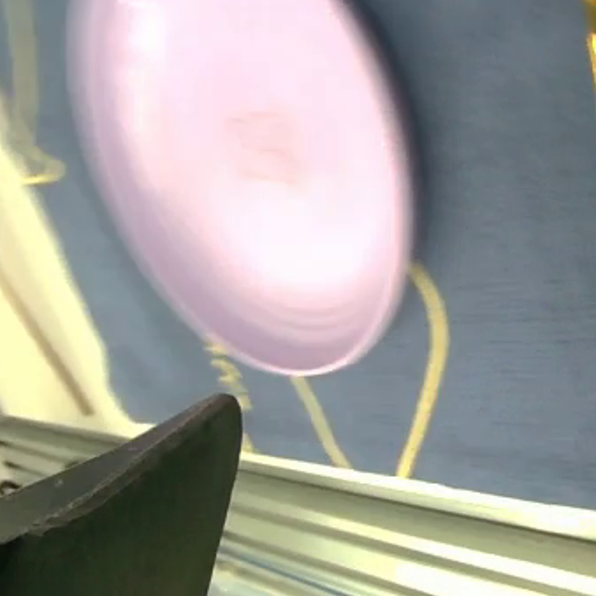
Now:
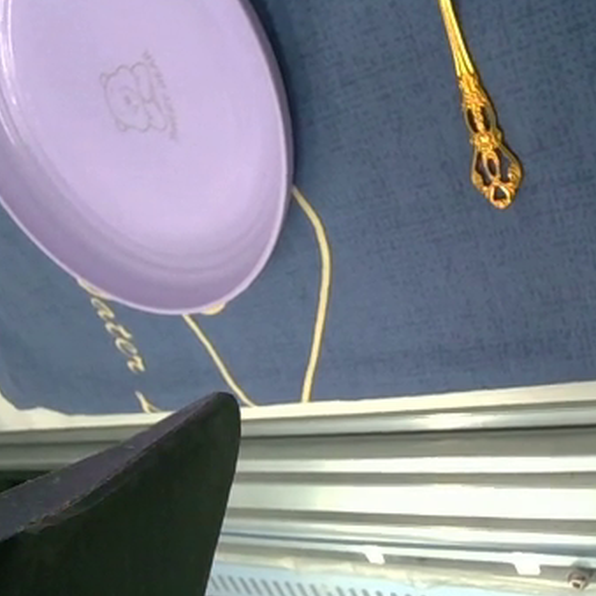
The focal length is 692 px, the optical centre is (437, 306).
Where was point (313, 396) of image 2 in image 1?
[413, 475]
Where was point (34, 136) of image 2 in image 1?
[165, 172]
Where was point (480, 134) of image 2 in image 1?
out of view
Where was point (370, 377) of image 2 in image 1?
[473, 469]
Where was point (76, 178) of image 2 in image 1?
[200, 218]
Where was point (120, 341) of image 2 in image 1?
[228, 379]
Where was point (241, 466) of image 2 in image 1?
[332, 523]
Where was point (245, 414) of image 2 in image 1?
[336, 473]
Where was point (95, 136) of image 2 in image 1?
[222, 179]
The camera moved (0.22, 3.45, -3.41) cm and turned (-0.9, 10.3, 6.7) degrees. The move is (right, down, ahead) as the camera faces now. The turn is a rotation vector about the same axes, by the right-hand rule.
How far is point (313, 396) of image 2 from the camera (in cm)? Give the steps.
Match in image 1: (413, 475)
Lens distortion: small
With the camera's turn undone = (413, 475) rotated by (0.9, -10.3, -6.7) degrees = (307, 476)
Disparity in y = 476 − 396 = 80 px
Pixels from centre = 476 − 306 = 170 px
Depth = (focal length × move down − pixels from centre × move ahead) ÷ disparity = (692 × 3.45 − 170 × (-3.41)) ÷ 80 = (2387.4 − (-579.7)) ÷ 80 = 2967.1 ÷ 80 = 37.1 cm
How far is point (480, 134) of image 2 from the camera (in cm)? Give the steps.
Match in image 1: out of view, so can't triangulate
Estimated depth ≈ 26.2 cm
